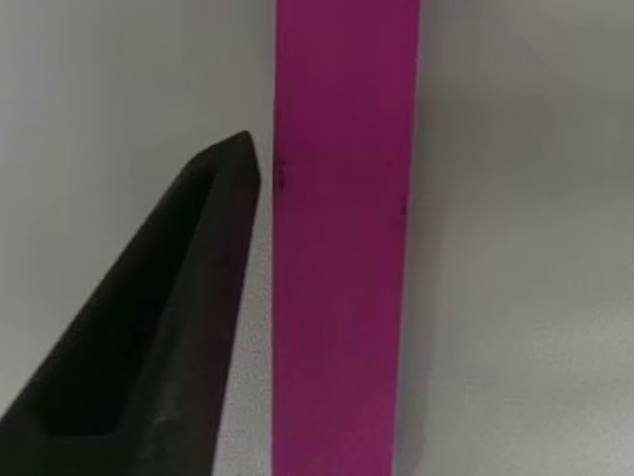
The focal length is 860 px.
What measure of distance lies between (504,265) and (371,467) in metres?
0.04

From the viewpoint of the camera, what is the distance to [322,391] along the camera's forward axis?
0.14 meters

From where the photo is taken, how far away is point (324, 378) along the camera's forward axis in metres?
0.14

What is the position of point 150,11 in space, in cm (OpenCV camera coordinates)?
(-2.5, -3.6, 13.9)

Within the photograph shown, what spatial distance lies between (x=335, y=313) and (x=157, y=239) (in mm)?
38

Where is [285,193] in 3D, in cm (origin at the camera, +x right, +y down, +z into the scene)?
(-0.4, -0.7, 12.7)

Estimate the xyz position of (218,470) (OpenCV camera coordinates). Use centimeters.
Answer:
(-1.7, 4.2, 16.3)

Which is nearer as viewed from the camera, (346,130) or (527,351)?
(346,130)

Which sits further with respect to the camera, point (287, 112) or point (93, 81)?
point (93, 81)

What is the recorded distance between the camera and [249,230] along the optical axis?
0.13m

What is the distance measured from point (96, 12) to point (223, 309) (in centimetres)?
5.8

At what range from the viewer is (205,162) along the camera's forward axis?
120 mm

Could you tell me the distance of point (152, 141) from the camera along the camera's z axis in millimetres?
145

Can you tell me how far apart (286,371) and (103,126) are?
0.164 feet

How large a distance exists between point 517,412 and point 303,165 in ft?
0.20

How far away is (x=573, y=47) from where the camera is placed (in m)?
0.13

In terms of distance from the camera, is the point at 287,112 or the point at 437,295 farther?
the point at 437,295

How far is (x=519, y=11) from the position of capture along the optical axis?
0.13m

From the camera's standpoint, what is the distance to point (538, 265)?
139mm

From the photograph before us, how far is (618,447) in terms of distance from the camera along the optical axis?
14.7 centimetres

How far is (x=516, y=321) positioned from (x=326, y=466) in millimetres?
39
